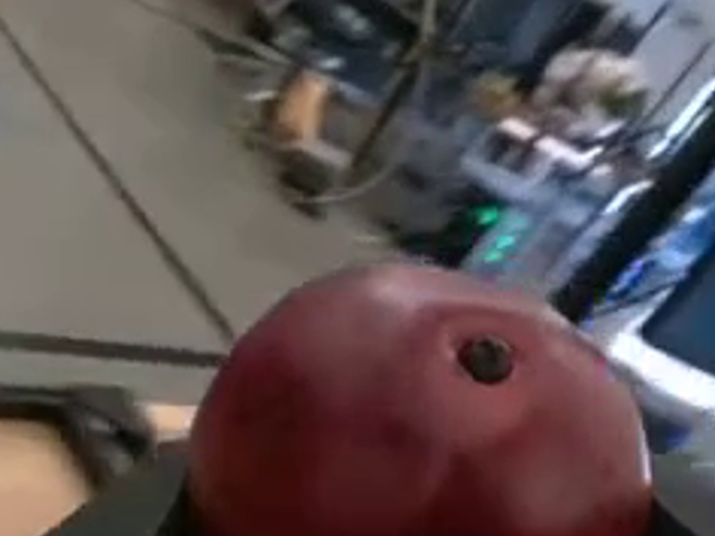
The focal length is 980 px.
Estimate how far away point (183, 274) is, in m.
3.32
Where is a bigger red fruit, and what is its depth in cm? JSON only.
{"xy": [419, 495], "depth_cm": 7.8}
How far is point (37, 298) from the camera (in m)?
2.66
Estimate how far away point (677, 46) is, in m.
4.09
